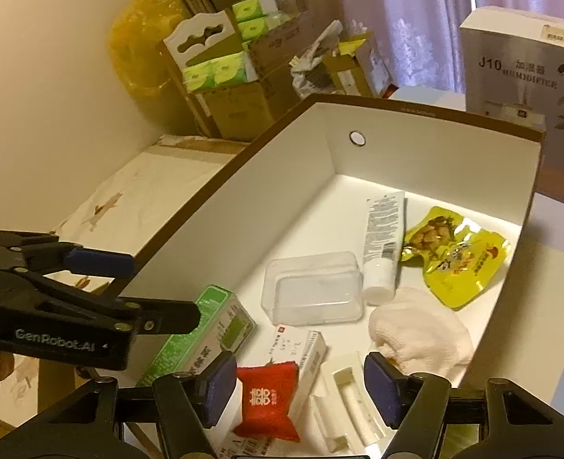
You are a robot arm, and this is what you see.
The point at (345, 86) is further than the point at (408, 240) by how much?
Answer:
Approx. 632 mm
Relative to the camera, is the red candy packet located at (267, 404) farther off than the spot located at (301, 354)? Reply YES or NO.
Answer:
NO
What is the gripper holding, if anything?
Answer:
Nothing
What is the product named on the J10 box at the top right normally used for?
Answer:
Adding moisture to the air
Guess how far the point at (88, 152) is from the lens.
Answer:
Approx. 1334 mm
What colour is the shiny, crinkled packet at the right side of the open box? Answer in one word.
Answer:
Yellow
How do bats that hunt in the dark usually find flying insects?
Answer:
They make high-pitched calls and listen for the echoes.
